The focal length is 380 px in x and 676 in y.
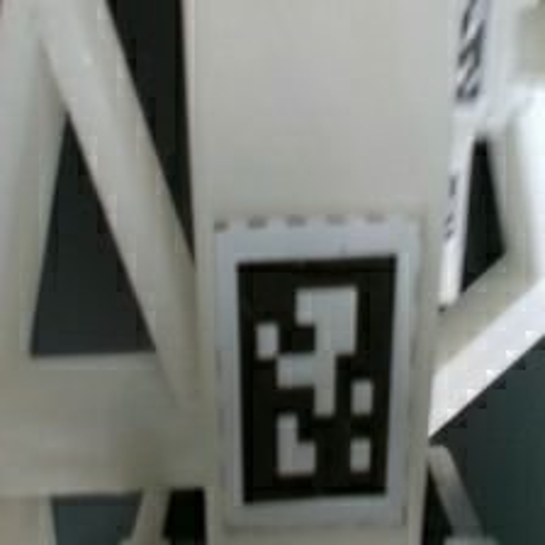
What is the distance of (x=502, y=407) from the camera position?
0.268 metres

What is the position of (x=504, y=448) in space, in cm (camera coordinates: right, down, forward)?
(16.2, 7.2, 27.4)

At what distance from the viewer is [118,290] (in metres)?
0.233

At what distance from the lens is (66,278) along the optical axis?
22.9 cm

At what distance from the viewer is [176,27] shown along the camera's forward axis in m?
0.212

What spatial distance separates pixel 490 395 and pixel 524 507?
0.207 feet

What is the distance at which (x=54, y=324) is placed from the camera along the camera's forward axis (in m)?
0.234

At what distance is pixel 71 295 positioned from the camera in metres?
0.231

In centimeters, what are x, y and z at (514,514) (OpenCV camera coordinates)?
(17.5, 10.2, 28.3)

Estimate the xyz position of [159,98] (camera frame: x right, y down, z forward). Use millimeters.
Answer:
(-66, -54, 216)

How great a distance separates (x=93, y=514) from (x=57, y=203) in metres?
0.117

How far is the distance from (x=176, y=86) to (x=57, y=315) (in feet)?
0.351

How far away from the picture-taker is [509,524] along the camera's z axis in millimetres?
283

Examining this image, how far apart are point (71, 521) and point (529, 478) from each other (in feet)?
1.049

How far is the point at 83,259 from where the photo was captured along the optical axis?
0.228 metres

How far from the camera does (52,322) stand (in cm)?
23.3
